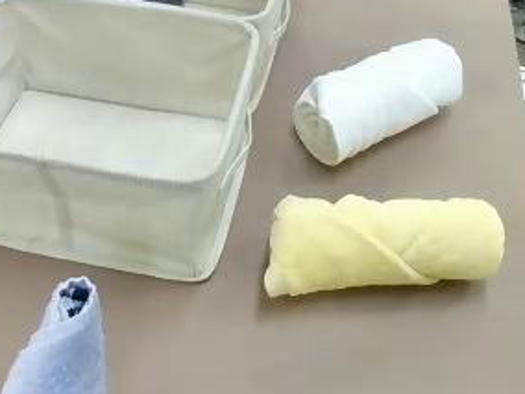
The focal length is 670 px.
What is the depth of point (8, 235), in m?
0.583
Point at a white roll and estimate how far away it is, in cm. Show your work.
Location: (363, 104)
Opposite edges: (362, 62), (396, 131)
Span in the image = sqrt((396 - 362)^2 + (131 - 62)^2) = 77 px
Real span: about 8.5 cm
Distance = focal length * real span / span in the image = 670 * 8.5 / 77 = 74.0 cm
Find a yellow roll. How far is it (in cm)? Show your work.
Location: (354, 243)
Opposite edges: (270, 246), (503, 246)
Span in the image = 503 - 270 = 233 px
Real span: about 21.6 cm
Distance = focal length * real span / span in the image = 670 * 21.6 / 233 = 62.1 cm
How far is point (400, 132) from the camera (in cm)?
76.7
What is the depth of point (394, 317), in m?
0.619
